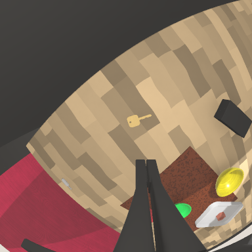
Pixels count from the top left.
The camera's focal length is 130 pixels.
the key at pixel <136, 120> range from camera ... 11.7 inches
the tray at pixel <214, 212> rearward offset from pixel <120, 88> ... 3.6 inches
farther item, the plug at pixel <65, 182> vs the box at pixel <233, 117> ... the plug
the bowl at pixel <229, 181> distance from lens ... 12.7 inches
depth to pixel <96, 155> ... 13.0 inches
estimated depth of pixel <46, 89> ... 9.9 inches
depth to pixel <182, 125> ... 11.6 inches
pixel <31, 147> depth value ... 13.5 inches
